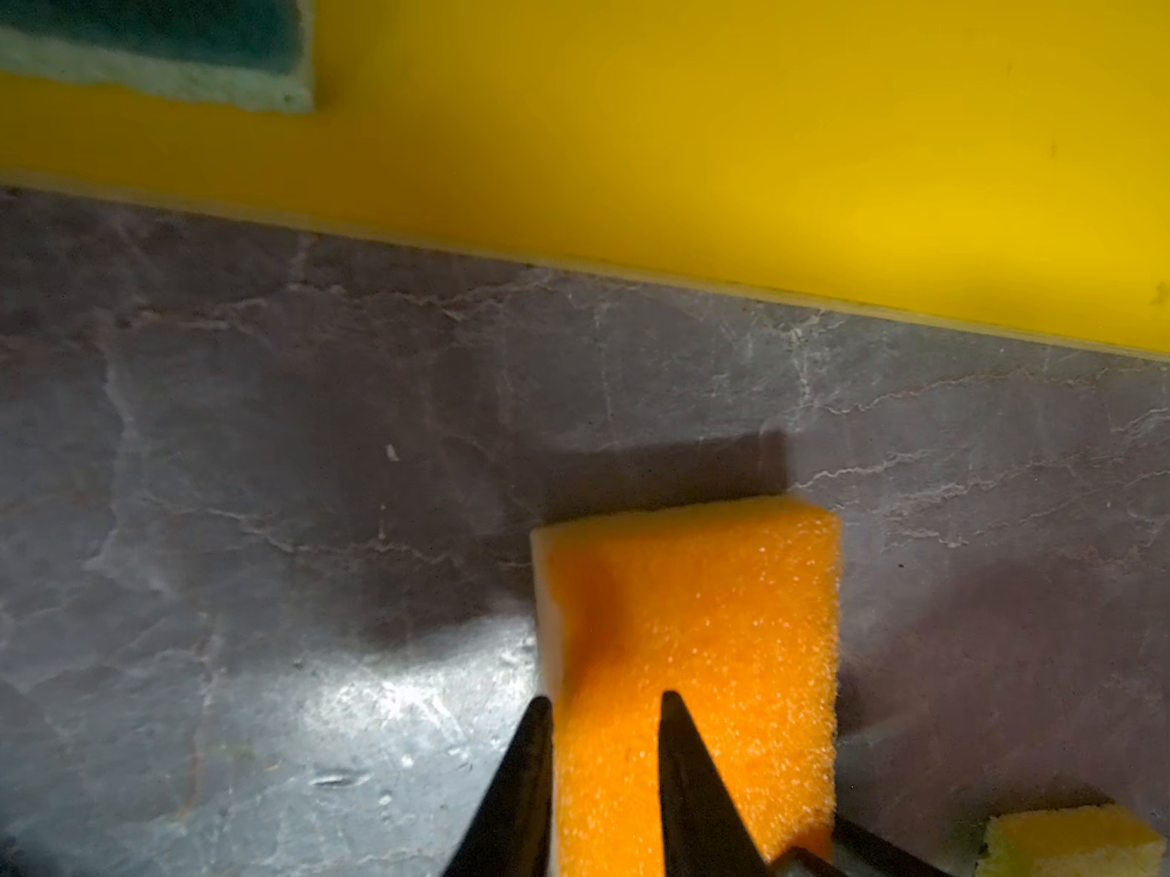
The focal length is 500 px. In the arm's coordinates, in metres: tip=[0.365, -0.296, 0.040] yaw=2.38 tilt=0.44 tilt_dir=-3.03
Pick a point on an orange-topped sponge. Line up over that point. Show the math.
Orange-topped sponge: pixel (687, 598)
Where the gripper would land: (590, 693)
Error right in the image ≈ 0.021 m
Error up in the image ≈ 0.016 m
Image right, in the arm's axes = (cos(yaw), sin(yaw)) = (cos(2.38), sin(2.38)) = (-0.724, 0.690)
Image up, in the arm's axes = (-sin(yaw), cos(yaw)) = (-0.690, -0.724)
Move = error right · image right + error up · image up = 0.021 · (-0.724, 0.690) + 0.016 · (-0.690, -0.724) = (-0.026, 0.003) m
Goal = tip + move = (0.365, -0.296) + (-0.026, 0.003) = (0.339, -0.293) m
Length of the move = √((-0.026)² + 0.003²) = 0.026 m
Lined up to begin with (within 0.02 m)? 0.026 ≥ 0.02, so no
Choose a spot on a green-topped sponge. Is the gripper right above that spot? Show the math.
Green-topped sponge: pixel (190, 50)
Where the gripper would land: (590, 693)
Error right in the image ≈ -0.057 m
Error up in the image ≈ 0.102 m
Image right, in the arm's axes = (cos(yaw), sin(yaw)) = (cos(2.38), sin(2.38)) = (-0.724, 0.690)
Image up, in the arm's axes = (-sin(yaw), cos(yaw)) = (-0.690, -0.724)
Move = error right · image right + error up · image up = -0.057 · (-0.724, 0.690) + 0.102 · (-0.690, -0.724) = (-0.029, -0.113) m
Goal = tip + move = (0.365, -0.296) + (-0.029, -0.113) = (0.336, -0.409) m
Length of the move = √((-0.029)² + (-0.113)²) = 0.117 m
Lined up (within 0.02 m)? 0.117 ≥ 0.02, so no
